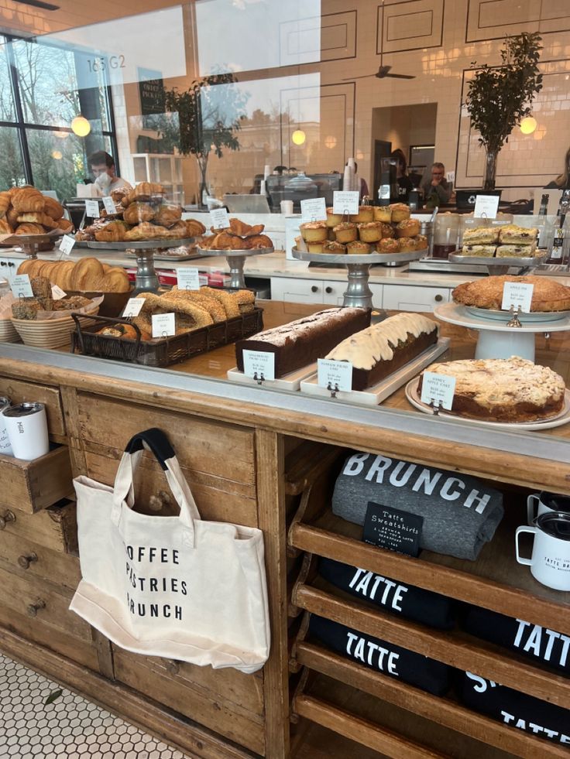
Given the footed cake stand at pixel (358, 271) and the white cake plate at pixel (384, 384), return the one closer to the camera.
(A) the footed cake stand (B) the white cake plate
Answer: (B)
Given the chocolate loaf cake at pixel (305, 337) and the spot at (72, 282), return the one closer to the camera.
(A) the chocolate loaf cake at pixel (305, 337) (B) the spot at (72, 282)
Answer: (A)
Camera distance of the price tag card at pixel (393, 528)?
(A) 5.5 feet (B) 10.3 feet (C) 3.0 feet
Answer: (A)
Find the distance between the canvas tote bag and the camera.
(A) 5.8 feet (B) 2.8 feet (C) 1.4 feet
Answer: (A)
